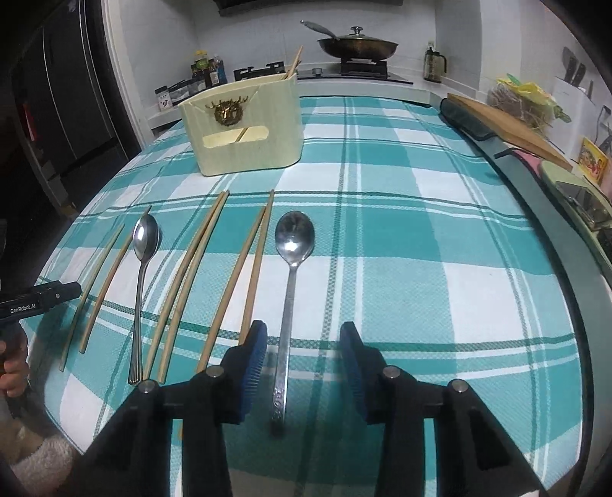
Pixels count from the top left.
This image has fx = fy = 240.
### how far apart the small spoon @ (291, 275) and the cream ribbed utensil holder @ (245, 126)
Estimated: 210 mm.

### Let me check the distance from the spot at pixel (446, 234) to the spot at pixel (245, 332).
About 208 mm apart.

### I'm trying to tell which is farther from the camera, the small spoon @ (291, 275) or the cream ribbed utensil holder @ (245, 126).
Looks like the cream ribbed utensil holder.

